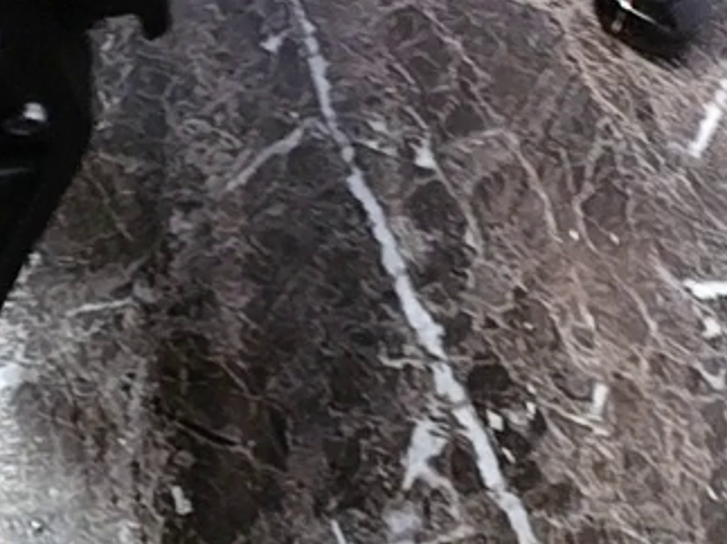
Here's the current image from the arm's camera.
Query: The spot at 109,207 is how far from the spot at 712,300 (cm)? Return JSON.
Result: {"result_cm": 19.7}
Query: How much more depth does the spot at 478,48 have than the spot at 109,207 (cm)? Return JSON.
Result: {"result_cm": 4.4}
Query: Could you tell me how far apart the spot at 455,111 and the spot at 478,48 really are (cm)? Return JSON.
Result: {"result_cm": 3.3}
